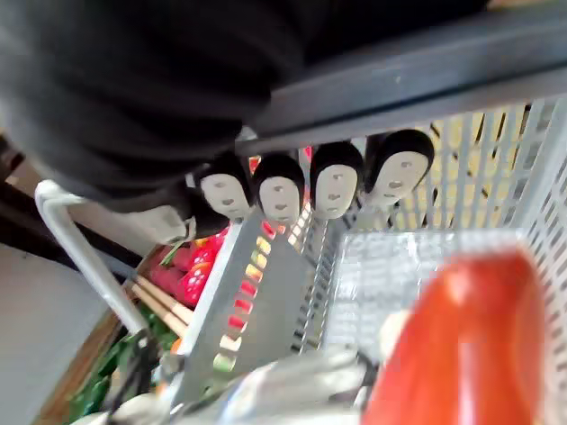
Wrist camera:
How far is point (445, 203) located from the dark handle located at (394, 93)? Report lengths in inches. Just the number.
11.6
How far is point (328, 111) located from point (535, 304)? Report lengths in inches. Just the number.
7.4
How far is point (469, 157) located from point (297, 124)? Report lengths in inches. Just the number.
10.1
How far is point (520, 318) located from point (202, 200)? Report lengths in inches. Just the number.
6.8
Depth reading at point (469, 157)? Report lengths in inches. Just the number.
10.2
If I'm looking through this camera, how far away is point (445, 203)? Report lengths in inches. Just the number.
12.1
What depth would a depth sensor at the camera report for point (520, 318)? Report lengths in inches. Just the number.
5.7
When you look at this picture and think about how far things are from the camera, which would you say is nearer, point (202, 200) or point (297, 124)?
point (297, 124)
